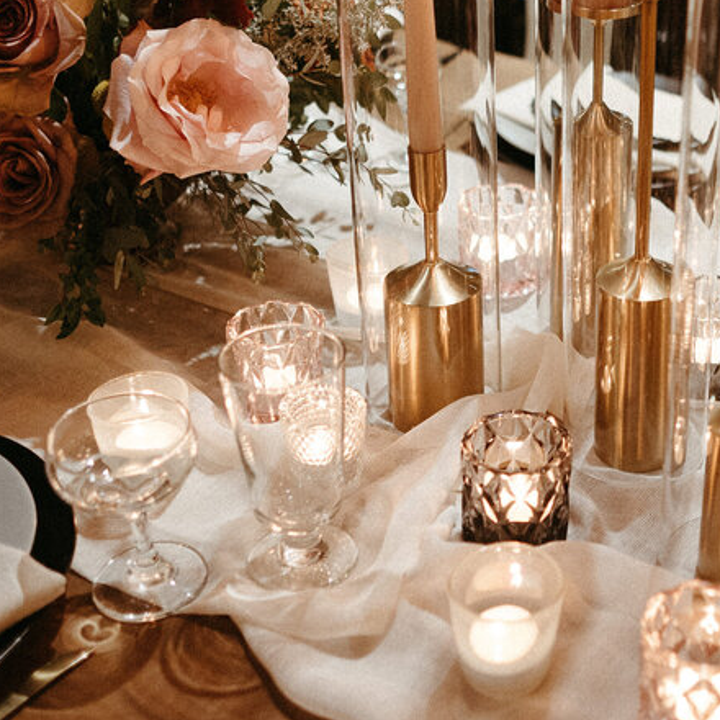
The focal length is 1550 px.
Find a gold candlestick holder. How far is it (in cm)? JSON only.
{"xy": [642, 270], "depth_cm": 89.7}
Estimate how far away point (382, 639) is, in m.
0.800
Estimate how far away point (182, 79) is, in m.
0.974
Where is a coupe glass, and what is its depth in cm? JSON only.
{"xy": [130, 488], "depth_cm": 80.0}
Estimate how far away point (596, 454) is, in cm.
93.8
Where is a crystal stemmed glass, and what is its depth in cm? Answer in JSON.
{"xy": [295, 449], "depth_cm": 81.3}
